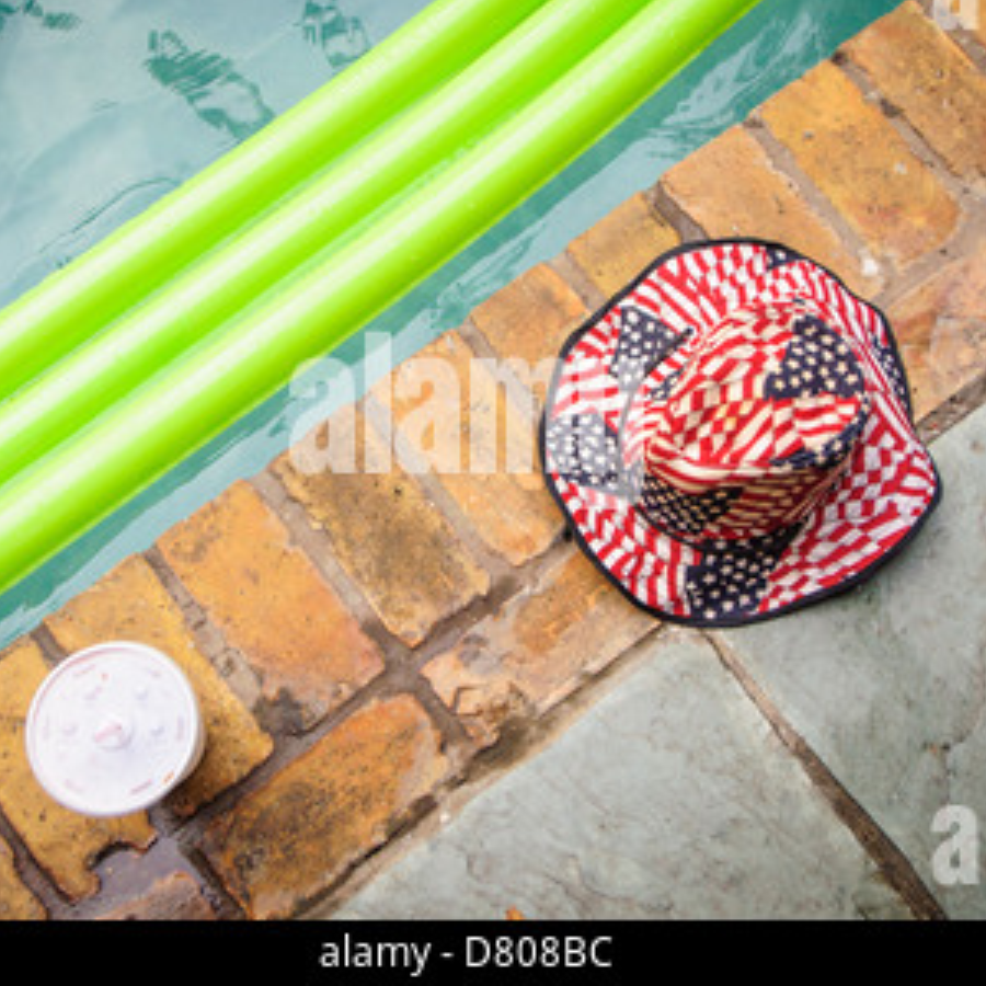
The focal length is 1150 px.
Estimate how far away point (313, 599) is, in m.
1.004
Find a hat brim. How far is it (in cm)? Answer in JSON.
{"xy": [793, 553], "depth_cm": 95.3}
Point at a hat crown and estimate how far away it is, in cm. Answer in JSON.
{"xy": [747, 422], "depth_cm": 78.8}
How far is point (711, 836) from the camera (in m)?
0.970
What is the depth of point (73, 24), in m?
1.414
